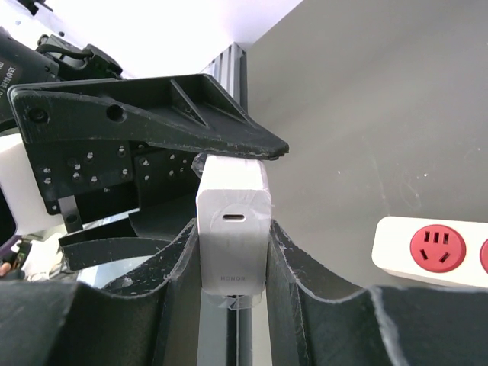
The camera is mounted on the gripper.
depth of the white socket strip 225 mm
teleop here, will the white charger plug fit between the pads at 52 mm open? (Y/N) Y
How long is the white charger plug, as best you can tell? 62 mm
